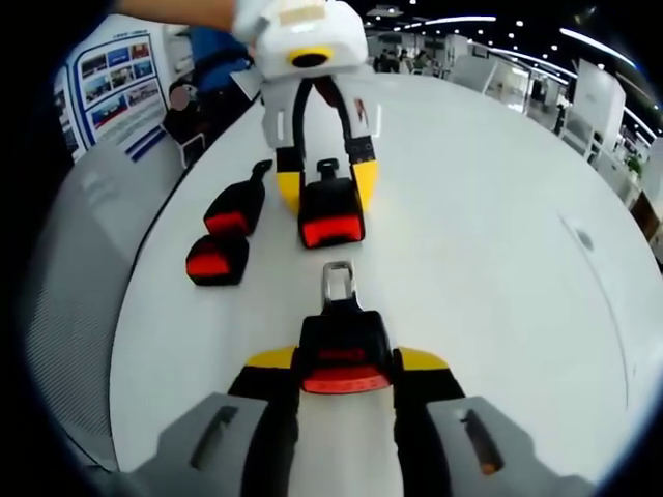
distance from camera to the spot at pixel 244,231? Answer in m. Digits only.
0.190
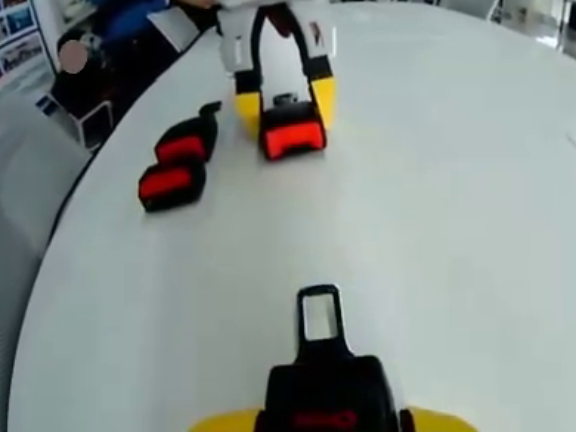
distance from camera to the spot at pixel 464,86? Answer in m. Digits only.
0.344
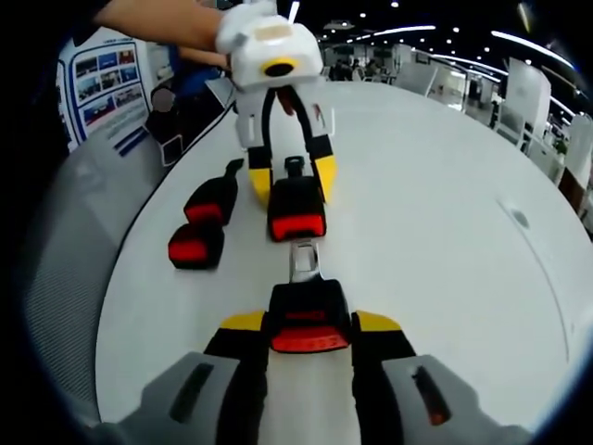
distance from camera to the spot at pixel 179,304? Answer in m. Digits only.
0.142
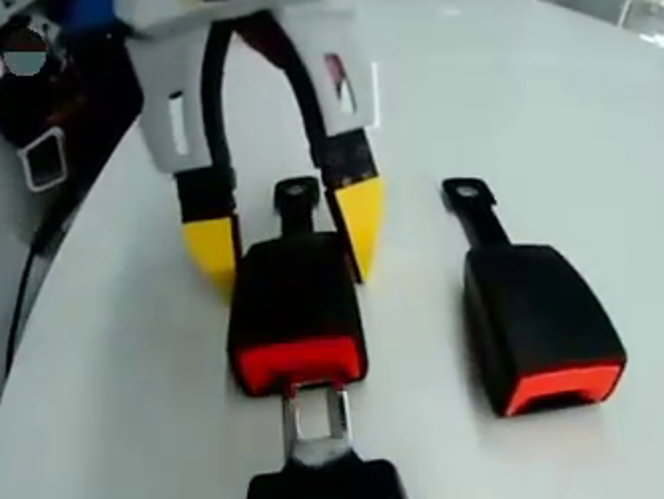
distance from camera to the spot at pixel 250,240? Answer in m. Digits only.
0.240
